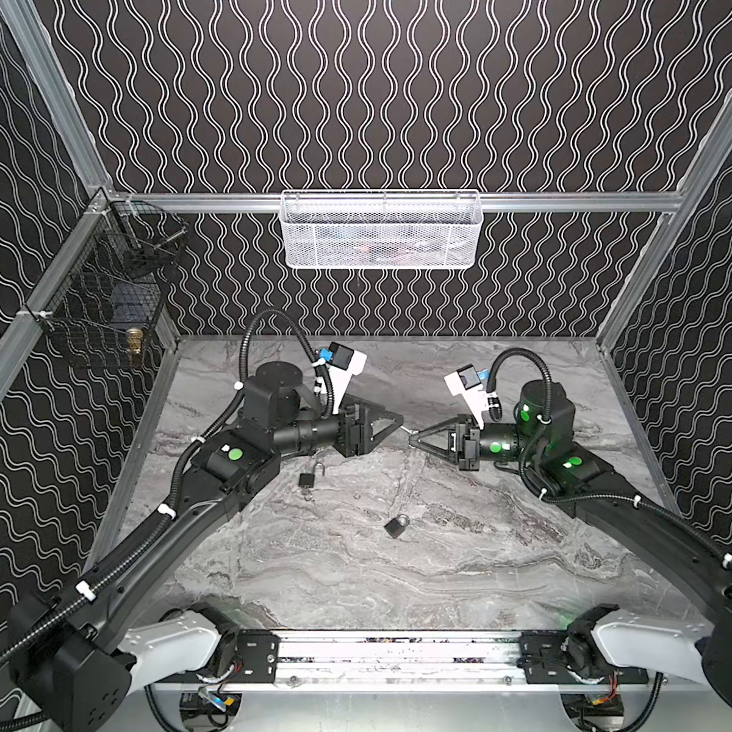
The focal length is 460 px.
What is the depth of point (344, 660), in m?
0.77
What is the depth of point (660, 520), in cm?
50.3
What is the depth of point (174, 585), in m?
0.84
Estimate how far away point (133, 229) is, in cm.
99.6
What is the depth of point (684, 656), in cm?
50.6
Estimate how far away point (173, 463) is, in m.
0.99
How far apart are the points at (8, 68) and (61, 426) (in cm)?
57.2
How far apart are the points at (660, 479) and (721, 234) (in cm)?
52.1
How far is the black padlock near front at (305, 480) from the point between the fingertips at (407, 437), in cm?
34.7
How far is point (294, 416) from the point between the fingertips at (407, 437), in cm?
20.3
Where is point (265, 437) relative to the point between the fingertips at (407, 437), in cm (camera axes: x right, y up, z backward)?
-18.4, 1.7, 15.3
